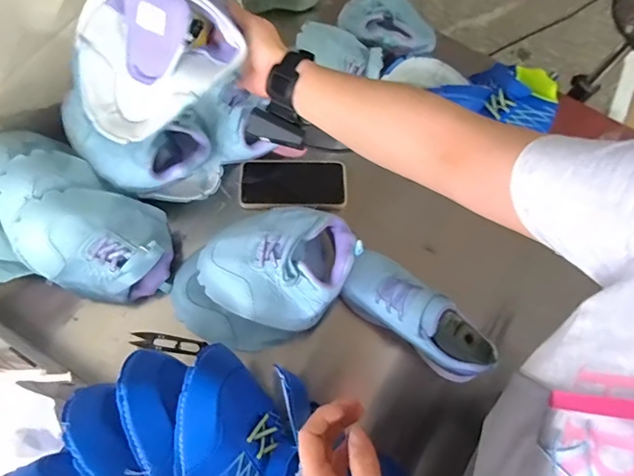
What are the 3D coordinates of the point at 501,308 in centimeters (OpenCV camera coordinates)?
(26.5, 10.2, 61.2)

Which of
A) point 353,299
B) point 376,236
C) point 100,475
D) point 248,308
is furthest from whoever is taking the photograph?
point 376,236

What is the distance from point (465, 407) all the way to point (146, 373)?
17.01 inches

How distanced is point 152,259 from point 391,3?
22.65 inches

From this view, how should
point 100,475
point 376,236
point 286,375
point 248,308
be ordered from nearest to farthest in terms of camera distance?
point 100,475 < point 286,375 < point 248,308 < point 376,236

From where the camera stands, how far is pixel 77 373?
0.567 meters

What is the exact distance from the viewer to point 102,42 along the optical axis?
0.492m

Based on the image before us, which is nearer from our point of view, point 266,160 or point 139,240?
point 139,240

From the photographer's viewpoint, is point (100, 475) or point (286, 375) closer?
point (100, 475)

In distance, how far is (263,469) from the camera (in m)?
0.424

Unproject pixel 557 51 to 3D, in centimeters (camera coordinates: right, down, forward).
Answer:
(100.2, -77.6, 178.2)

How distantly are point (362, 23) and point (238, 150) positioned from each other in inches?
12.46

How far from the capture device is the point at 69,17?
0.554 meters

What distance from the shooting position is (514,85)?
662mm

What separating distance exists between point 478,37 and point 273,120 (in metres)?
1.668

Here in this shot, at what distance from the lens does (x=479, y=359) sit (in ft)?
1.661

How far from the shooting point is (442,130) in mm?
359

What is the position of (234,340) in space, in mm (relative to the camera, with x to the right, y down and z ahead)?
(-110, 137, 571)

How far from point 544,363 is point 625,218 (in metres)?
0.105

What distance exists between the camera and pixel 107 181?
568mm

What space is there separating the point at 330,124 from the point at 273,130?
7.4 cm

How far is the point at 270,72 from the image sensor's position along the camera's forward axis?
47.4cm

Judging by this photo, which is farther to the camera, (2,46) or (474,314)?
(474,314)
